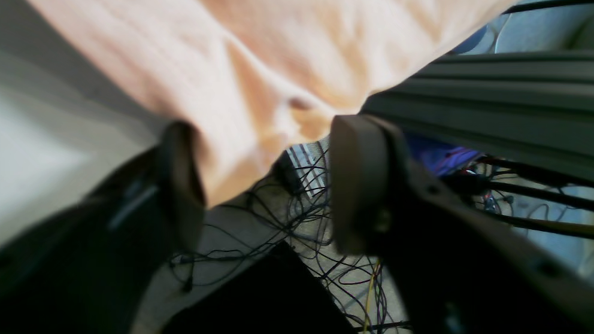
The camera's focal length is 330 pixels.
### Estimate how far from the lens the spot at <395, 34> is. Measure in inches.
About 5.1 in from the camera.

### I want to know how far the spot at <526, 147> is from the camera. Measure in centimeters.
22.8 cm or so.

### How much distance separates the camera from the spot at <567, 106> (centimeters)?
Roughly 20.0 cm from the viewpoint.

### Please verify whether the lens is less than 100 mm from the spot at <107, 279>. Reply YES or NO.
YES

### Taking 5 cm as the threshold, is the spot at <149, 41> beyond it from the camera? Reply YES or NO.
YES

